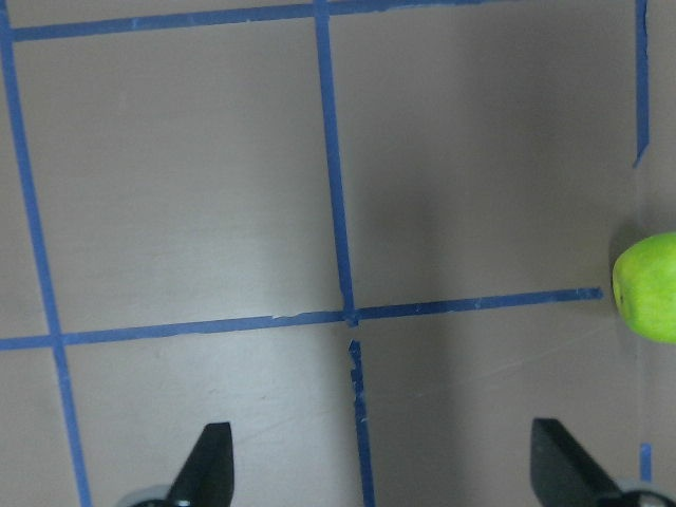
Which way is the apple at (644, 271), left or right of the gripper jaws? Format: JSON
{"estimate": "right"}
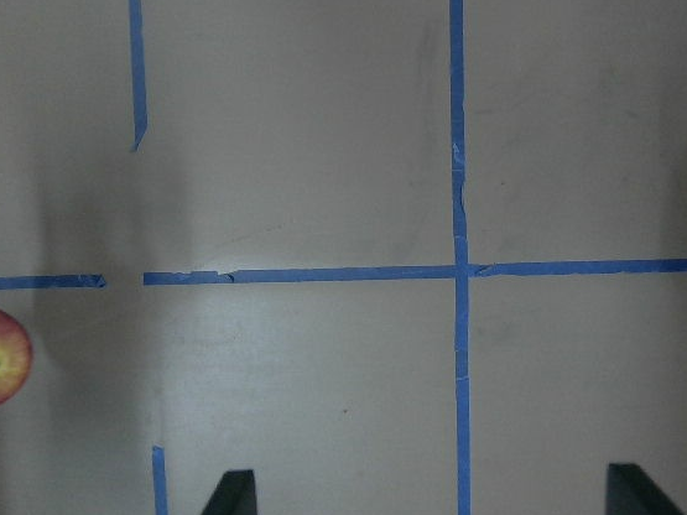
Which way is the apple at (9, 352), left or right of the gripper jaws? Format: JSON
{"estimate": "left"}
